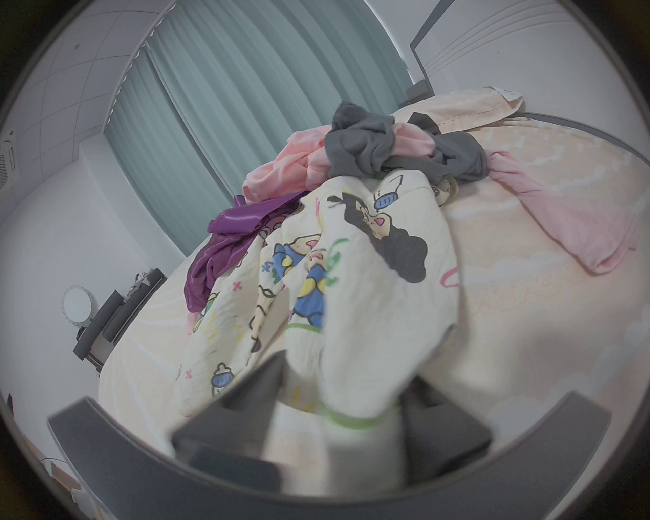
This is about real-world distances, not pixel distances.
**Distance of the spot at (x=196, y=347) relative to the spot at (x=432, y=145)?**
About 0.266 m, straight-line.

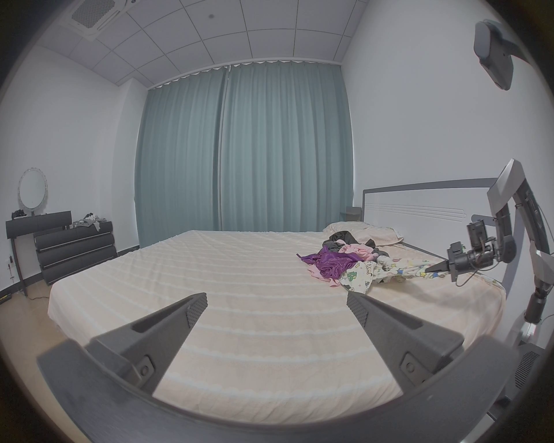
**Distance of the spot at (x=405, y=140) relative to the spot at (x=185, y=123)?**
About 2.565 m, straight-line.

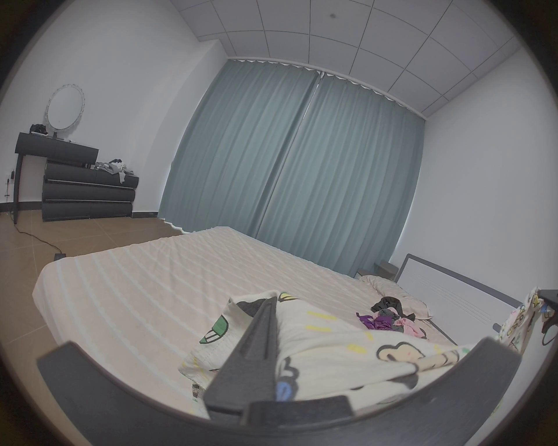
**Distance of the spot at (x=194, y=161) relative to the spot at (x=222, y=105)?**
About 0.905 m, straight-line.

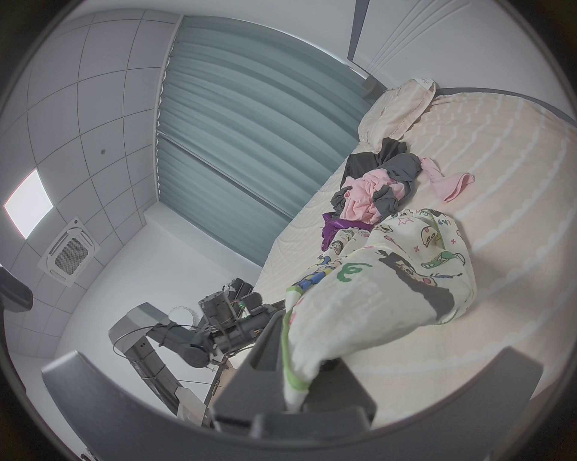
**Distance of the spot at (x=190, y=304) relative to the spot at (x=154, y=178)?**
About 2.503 m, straight-line.

